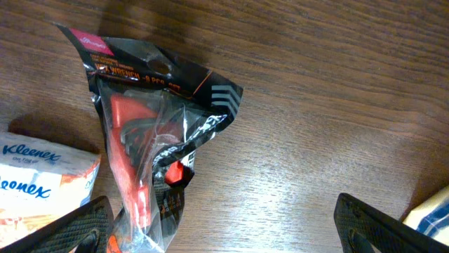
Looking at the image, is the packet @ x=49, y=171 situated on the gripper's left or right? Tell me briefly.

For alignment with the packet @ x=49, y=171, the direction of travel is left.

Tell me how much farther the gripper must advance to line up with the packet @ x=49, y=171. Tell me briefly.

The gripper's remaining advance to be level with the packet @ x=49, y=171 is 2.1 cm.

